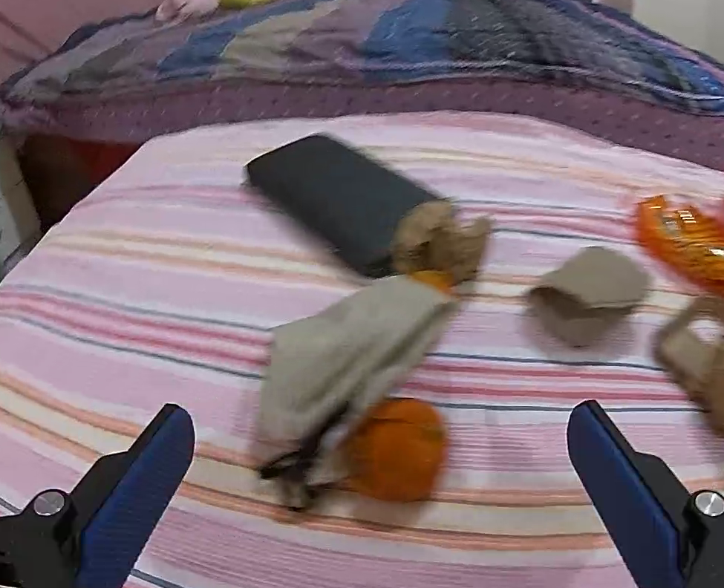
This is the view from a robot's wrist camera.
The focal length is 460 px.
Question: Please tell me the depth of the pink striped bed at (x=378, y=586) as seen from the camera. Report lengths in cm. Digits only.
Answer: 13.4

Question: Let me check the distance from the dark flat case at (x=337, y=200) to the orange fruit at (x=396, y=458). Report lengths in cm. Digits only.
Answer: 18.5

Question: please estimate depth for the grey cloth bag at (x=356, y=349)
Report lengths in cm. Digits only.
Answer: 16.8

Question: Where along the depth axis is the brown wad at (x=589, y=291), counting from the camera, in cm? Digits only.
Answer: 20.0

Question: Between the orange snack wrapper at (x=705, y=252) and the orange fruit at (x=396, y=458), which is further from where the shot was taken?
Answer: orange snack wrapper

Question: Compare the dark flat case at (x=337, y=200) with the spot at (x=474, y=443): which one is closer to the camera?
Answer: spot at (x=474, y=443)

